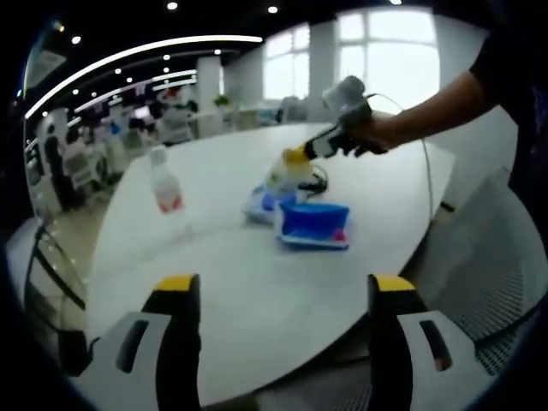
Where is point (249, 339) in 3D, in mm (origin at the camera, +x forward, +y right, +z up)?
(170, -39, -166)

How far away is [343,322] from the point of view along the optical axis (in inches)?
7.33

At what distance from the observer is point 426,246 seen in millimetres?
281

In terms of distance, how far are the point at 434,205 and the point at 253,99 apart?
17.058 ft

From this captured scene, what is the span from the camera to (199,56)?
12.268 ft

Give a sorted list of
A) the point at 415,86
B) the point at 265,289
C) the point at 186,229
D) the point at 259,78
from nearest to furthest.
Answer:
the point at 265,289
the point at 186,229
the point at 415,86
the point at 259,78

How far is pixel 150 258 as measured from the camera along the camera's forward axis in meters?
0.262

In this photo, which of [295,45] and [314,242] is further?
[295,45]

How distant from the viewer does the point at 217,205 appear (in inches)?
16.19

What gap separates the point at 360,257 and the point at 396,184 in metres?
0.366

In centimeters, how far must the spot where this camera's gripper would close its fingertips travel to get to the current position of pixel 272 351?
12.8

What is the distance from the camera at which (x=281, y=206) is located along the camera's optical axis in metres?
0.314

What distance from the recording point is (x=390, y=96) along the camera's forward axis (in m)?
1.897

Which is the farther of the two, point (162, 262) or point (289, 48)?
point (289, 48)

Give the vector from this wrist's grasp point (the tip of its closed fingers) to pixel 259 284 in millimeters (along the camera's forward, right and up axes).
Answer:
(117, -29, -69)

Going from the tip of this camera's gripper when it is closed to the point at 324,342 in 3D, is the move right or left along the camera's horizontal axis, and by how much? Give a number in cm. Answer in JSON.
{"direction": "right", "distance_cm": 5.3}

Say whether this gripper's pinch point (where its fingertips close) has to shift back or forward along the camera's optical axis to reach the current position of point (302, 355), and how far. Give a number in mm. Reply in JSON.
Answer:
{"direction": "forward", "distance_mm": 28}

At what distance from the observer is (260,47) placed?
3.551m

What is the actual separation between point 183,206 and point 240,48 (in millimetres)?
5946

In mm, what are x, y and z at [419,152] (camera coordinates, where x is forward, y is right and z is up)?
(915, 910, 321)

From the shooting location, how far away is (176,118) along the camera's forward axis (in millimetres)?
2422

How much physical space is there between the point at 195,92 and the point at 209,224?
599.0cm

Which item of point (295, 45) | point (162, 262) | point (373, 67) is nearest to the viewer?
point (162, 262)

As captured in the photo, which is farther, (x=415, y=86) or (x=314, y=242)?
(x=415, y=86)

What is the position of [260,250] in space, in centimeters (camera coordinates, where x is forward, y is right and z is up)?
(29.9, -3.6, -8.3)

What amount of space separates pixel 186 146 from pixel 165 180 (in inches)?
31.15

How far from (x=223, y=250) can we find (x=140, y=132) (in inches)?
89.75
